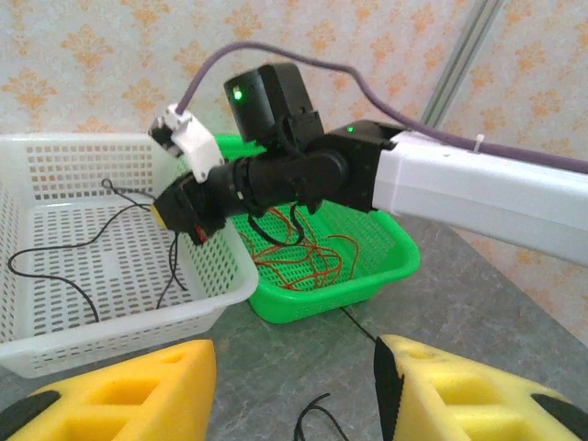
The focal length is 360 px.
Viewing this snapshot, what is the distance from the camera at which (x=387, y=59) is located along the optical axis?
70.6 cm

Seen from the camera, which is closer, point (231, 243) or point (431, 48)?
point (231, 243)

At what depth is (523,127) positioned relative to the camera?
69.2 cm

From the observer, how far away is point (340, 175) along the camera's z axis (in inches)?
10.70

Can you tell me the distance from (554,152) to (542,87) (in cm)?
12.0

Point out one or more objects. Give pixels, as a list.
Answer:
- green plastic basket (386, 266)

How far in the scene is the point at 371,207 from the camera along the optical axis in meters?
0.283

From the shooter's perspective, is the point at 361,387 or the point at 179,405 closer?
the point at 179,405

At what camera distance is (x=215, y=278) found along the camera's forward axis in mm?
431

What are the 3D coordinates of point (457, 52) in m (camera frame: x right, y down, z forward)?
(0.355, -0.357, 0.758)

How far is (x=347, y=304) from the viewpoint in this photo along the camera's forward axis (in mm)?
512

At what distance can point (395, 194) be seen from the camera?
26.7 centimetres

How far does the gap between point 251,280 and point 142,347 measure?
147 mm

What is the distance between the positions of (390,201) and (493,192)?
69 millimetres

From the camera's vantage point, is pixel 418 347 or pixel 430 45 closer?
pixel 418 347

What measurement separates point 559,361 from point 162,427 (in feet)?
2.204

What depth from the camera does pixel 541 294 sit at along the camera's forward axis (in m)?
0.695

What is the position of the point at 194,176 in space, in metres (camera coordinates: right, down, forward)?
(-0.096, -0.045, 0.363)
